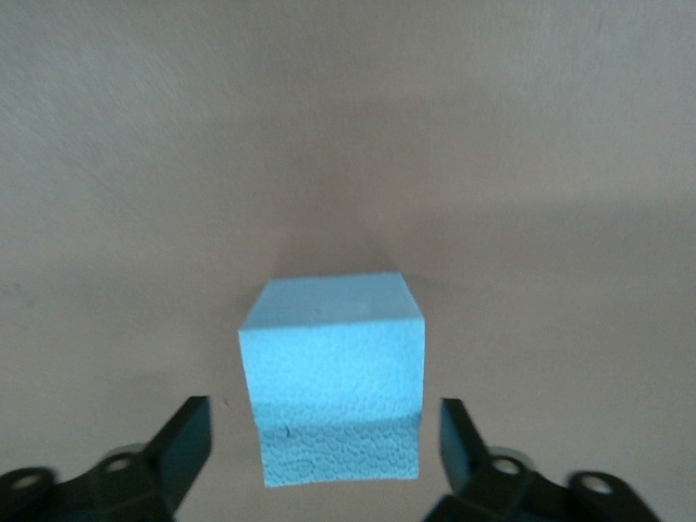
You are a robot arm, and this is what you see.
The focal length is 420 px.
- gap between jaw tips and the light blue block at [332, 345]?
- 2.0 inches.
